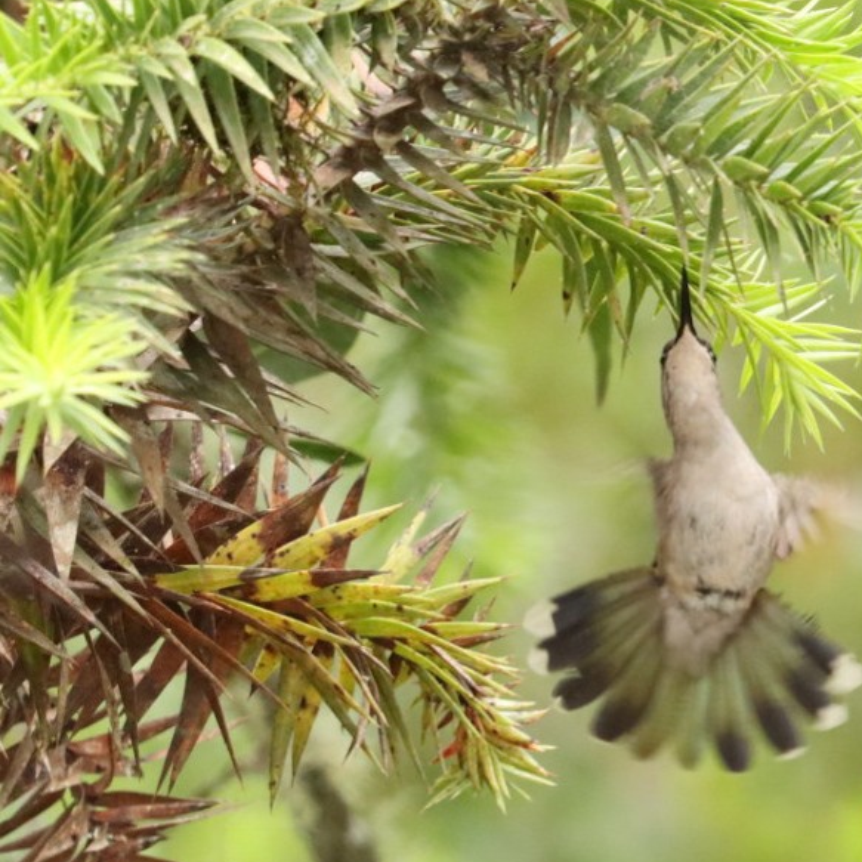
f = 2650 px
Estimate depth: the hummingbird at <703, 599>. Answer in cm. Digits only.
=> 51.7
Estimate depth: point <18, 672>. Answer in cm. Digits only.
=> 33.1
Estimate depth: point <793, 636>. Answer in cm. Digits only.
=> 53.9
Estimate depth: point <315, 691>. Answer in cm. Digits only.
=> 34.6
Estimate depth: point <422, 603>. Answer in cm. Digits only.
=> 34.4
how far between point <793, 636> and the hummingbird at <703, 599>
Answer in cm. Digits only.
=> 3.1
